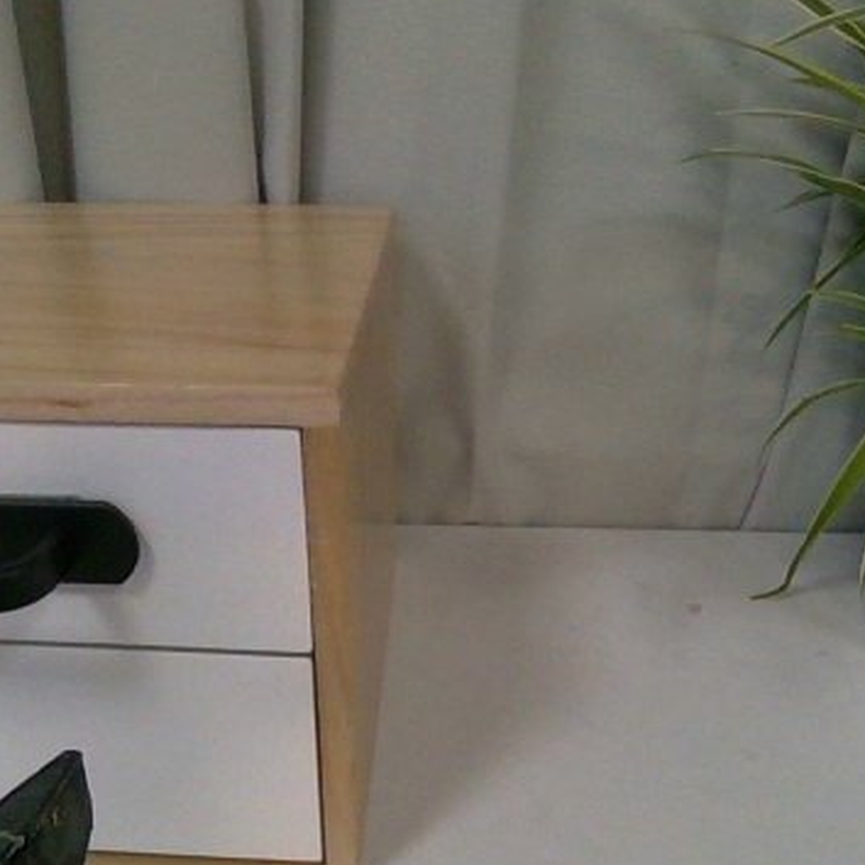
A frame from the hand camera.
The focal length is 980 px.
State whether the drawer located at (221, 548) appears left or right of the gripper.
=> The answer is left.
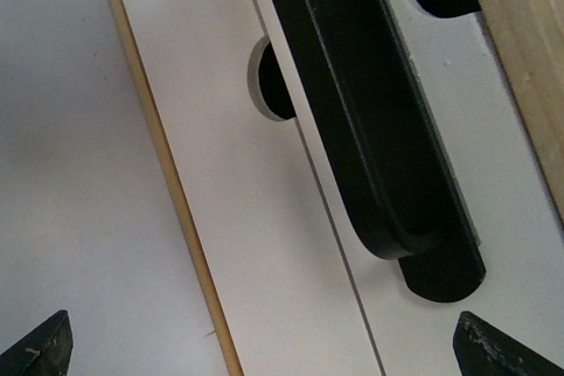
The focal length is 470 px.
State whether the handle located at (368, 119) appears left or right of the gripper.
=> The answer is right.
